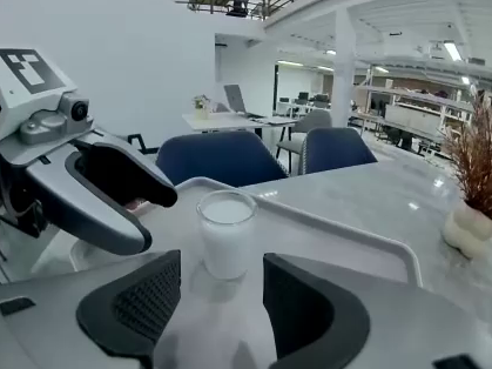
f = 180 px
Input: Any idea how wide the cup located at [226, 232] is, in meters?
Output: Around 0.049 m
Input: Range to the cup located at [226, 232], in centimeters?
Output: Around 14.7 cm
